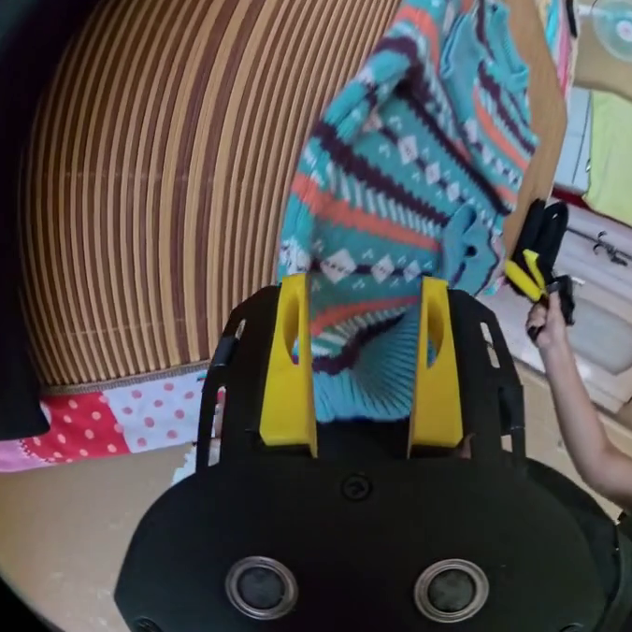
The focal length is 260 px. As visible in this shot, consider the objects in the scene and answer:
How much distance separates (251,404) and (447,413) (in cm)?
5.6

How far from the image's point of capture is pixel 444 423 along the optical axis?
6.3 cm

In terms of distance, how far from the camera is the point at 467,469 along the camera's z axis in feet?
0.156

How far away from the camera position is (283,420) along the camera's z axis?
0.072 meters

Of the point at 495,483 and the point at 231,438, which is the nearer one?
the point at 495,483

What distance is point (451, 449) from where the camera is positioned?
0.059 m

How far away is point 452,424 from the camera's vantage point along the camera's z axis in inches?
2.44

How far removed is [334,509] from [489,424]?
46 mm

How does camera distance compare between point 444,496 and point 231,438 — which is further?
point 231,438

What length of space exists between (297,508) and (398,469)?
2.3 cm

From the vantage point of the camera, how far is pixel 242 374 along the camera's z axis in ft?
0.276

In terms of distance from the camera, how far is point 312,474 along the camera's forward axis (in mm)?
54

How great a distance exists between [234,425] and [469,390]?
0.069 metres

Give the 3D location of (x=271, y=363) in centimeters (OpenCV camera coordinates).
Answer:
(-1.5, 1.5, 8.6)

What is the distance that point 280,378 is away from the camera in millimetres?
82

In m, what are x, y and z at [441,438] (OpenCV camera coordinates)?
(0.031, 0.033, 0.060)

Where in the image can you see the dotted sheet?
(117, 423)
